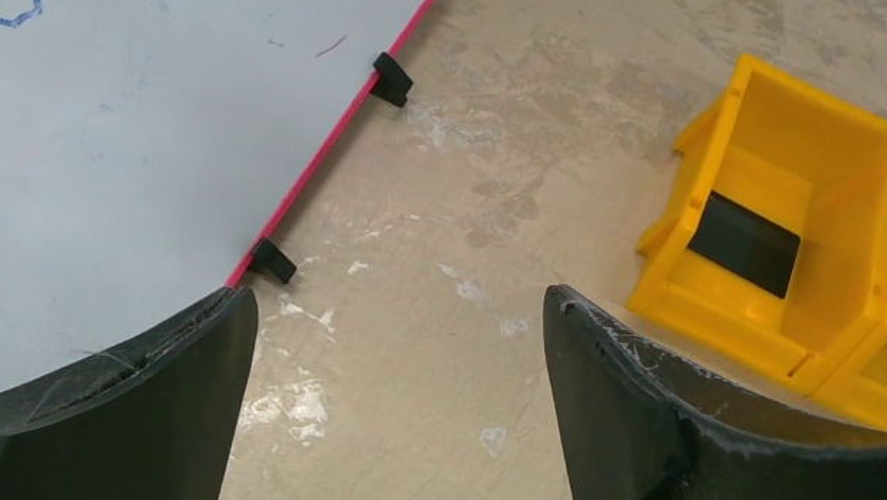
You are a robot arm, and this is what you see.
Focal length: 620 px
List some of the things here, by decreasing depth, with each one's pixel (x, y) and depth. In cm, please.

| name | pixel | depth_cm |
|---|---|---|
| black rectangular object | [729, 235] | 43.2 |
| black clip | [392, 85] | 42.6 |
| black clip | [267, 258] | 35.9 |

